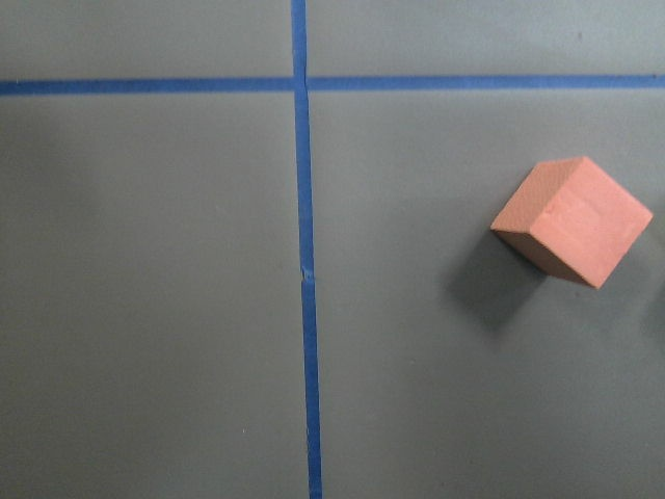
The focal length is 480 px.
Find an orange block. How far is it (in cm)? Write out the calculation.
Pixel: (575, 217)
Endpoints: (523, 181), (621, 259)
Size in pixels = √((621 − 523)² + (259 − 181)²) = 125 px
Real size ≈ 8.3 cm
Distance = focal length × real size / size in pixels = 480 × 8.3 / 125 = 31.9 cm
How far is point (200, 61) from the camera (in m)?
0.327
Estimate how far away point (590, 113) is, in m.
0.356
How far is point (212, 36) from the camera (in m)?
0.326
